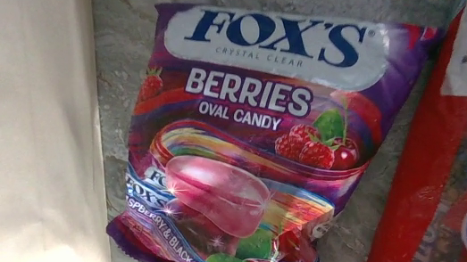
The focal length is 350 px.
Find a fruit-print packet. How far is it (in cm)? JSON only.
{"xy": [266, 110], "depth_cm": 13.6}
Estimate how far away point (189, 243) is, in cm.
16.5
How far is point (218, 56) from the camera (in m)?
0.147
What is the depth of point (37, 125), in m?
0.152
